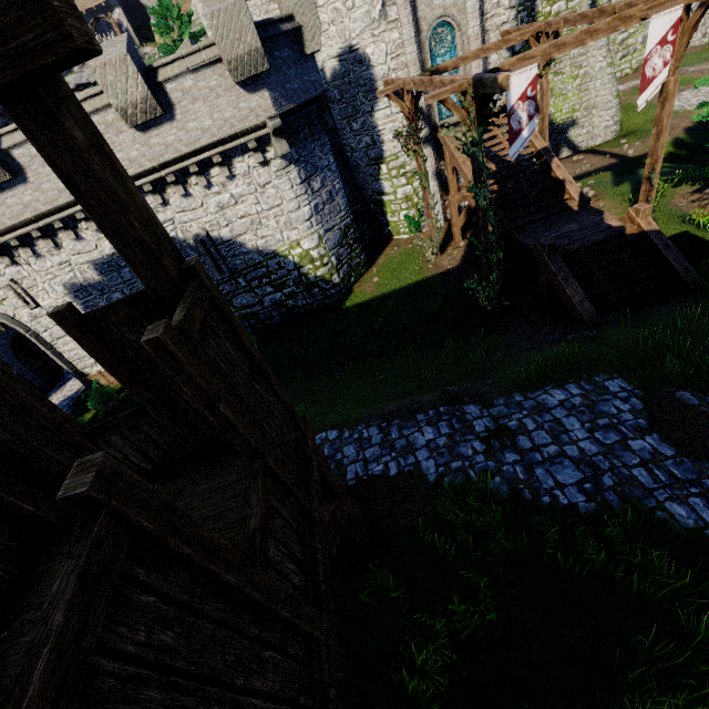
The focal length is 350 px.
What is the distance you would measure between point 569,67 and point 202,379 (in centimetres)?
2769

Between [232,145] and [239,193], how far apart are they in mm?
1851

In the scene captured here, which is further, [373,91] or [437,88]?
[373,91]

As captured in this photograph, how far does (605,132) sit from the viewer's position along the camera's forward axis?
2155cm

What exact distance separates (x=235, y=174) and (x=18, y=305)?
11.8 m

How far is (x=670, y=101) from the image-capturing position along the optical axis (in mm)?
10328

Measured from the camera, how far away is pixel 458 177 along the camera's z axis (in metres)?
20.0

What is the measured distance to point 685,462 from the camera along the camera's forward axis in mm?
5590

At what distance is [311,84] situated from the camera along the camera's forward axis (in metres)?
14.3

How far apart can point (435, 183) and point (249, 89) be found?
1065 centimetres

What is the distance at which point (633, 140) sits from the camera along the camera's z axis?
2044cm

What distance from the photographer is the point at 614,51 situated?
88.5 ft

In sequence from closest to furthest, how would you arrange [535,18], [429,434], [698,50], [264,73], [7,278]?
1. [429,434]
2. [264,73]
3. [7,278]
4. [535,18]
5. [698,50]

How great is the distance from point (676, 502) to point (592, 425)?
1604mm

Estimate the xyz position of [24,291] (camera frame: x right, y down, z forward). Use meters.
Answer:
(-14.72, -2.79, 15.83)

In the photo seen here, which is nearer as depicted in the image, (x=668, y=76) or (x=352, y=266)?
(x=668, y=76)

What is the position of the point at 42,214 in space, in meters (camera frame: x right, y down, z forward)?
(-12.16, -5.47, 13.83)

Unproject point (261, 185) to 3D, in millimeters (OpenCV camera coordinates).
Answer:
(-3908, -7137, 14977)

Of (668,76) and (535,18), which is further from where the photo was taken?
(535,18)

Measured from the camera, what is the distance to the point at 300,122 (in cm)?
1477

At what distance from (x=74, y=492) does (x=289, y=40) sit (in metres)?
17.1

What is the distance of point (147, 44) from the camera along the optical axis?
144 ft

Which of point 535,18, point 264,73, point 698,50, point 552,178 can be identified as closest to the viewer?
point 264,73
